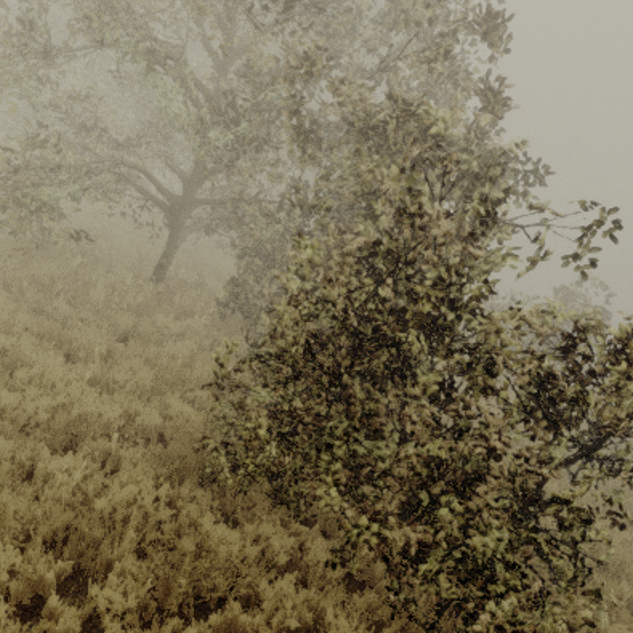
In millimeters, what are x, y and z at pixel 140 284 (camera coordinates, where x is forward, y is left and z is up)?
(11352, 3845, 699)

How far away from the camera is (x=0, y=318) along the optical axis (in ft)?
25.1

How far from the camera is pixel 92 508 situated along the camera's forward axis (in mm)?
4984

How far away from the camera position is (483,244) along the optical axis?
6.86 m

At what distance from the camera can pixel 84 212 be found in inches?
662

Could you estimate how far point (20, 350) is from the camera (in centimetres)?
726

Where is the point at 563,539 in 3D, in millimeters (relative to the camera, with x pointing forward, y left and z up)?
(4136, -2019, -1819)

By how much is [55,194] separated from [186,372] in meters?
3.62

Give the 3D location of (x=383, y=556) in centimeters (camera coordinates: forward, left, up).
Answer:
(393, -52, -185)

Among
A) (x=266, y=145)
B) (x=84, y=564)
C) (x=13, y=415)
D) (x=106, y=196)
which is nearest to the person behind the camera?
(x=84, y=564)

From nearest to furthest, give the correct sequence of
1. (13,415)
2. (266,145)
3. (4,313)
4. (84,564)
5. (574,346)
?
(574,346)
(84,564)
(13,415)
(4,313)
(266,145)

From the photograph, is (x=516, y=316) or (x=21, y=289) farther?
(x=21, y=289)

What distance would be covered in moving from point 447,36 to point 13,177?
24.1 ft

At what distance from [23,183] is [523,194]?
8.20 meters

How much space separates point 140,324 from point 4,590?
6.02 m

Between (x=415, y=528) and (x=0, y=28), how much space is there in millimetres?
10234

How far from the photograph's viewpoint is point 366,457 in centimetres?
415

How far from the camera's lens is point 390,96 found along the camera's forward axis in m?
5.65

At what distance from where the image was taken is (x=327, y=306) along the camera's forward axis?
444 cm

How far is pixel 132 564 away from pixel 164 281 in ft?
30.1

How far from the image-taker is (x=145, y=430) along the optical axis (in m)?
6.78

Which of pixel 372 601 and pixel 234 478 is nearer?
pixel 372 601
